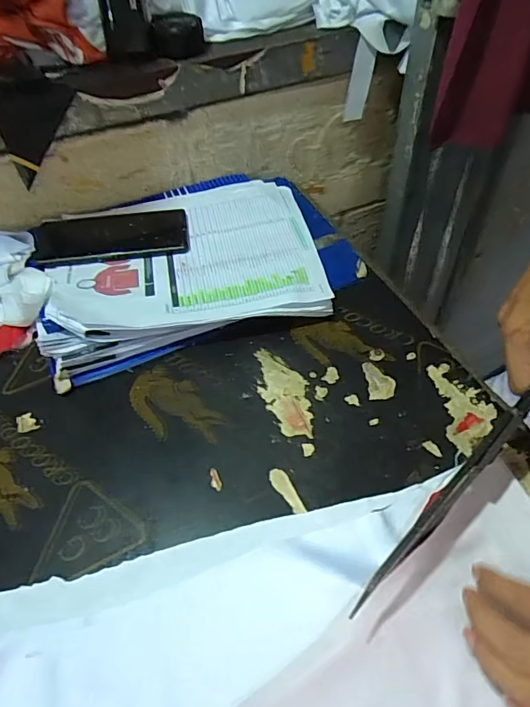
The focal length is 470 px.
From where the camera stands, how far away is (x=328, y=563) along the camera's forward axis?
1.086 ft

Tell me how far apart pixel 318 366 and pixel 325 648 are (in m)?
0.233

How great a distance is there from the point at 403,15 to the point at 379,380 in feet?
1.448

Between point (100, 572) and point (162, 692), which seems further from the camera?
point (100, 572)

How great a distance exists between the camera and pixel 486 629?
0.270 metres

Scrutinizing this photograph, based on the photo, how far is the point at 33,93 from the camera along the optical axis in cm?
46.6

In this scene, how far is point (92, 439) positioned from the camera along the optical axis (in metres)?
0.416

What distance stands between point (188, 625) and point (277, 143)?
1.847 feet

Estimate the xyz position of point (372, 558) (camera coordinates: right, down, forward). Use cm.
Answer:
(7.5, 14.4, 33.0)

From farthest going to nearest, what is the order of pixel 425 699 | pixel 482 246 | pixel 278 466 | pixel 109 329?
pixel 482 246 → pixel 109 329 → pixel 278 466 → pixel 425 699

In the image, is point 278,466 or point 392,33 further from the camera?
point 392,33

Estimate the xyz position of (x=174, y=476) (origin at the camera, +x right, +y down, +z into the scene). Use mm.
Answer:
(-75, 103, 392)

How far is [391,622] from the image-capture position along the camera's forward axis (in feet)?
0.993

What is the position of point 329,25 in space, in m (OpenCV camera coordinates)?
(0.076, -0.384, 0.552)

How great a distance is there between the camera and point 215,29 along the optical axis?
1.742 ft

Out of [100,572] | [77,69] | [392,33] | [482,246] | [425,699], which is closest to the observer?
[425,699]

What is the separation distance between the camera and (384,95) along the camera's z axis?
2.109 ft

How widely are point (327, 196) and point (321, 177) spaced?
0.036 m

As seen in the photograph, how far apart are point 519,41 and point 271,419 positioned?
47.6 cm

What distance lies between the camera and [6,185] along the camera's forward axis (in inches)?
20.63

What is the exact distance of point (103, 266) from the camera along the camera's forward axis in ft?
1.664

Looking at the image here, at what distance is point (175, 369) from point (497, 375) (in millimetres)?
1058

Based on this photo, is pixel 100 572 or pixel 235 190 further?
pixel 235 190
